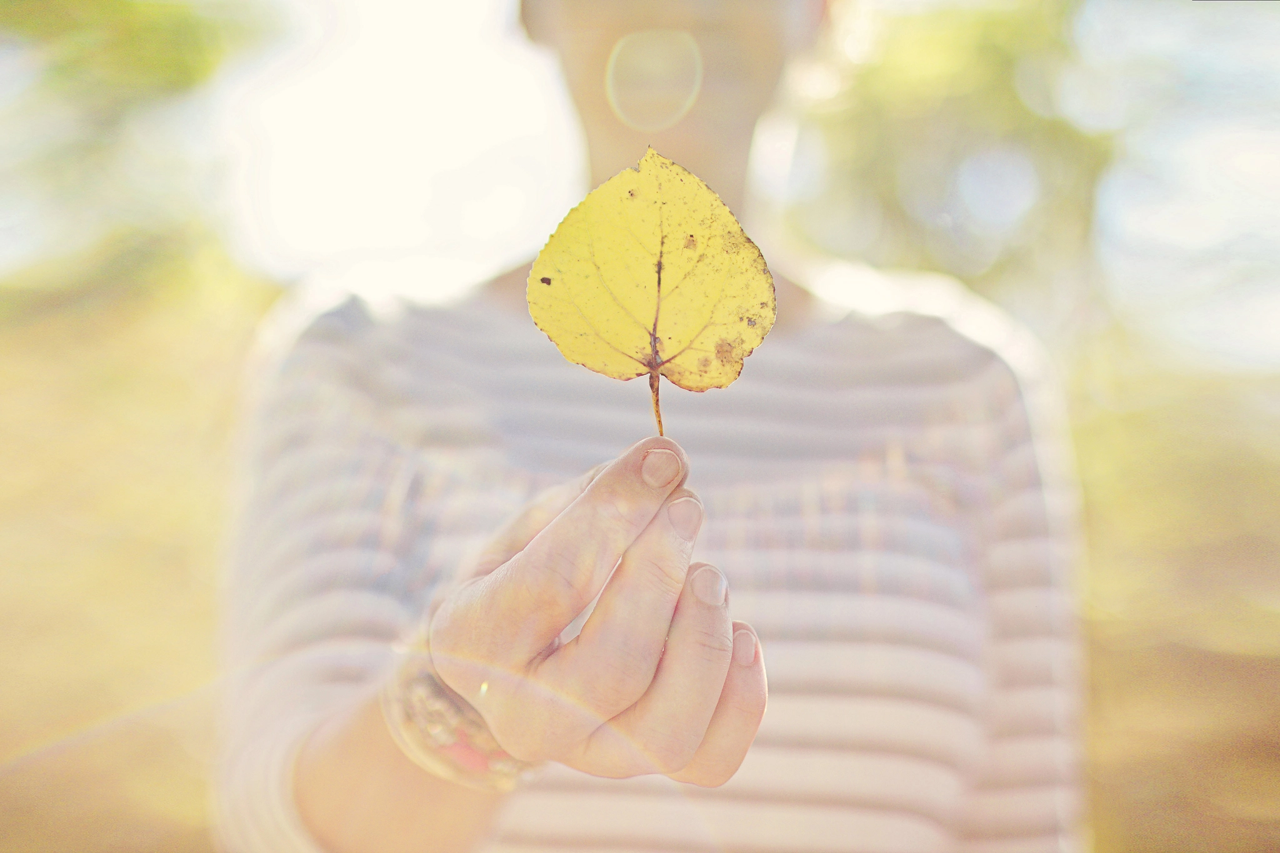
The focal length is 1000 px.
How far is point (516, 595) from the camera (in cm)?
26.3
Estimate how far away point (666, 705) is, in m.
0.270
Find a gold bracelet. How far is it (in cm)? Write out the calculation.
Position in the image: (444, 728)
Endpoints: (393, 675), (507, 790)
Span in the image = sqrt((507 - 393)^2 + (790 - 675)^2) = 162 px
Physical span ≈ 5.5 cm
Distance from the camera = focal length * physical span / span in the image = 1000 * 5.5 / 162 = 34.0 cm
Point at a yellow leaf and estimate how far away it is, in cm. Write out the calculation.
Position in the image: (653, 282)
Endpoints: (553, 235), (765, 333)
Span in the image = sqrt((765 - 553)^2 + (333 - 235)^2) = 234 px
Physical span ≈ 6.0 cm
Distance from the camera = focal length * physical span / span in the image = 1000 * 6.0 / 234 = 25.6 cm
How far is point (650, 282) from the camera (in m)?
0.258
